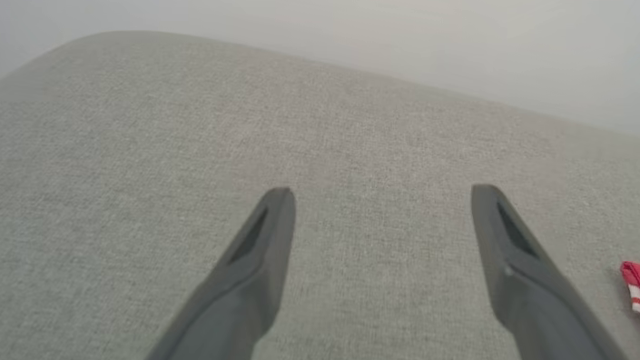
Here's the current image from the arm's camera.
Prompt: What's the camera's distance to the spot at pixel <435, 105>, in millimeters? Number only.
Response: 383

Prompt: What's the camera's distance to the spot at pixel <226, 201>, in millimeters? Number only.
Response: 272

Prompt: What's the camera's distance to the spot at pixel <209, 252>, in millimeters? Number only.
Response: 244

Prompt: What's the camera's distance to the spot at pixel <541, 77>, in millimeters? Number only.
Response: 611

Prompt: What's the camera's distance to the spot at pixel <566, 206>, in millimeters? Number only.
Response: 291

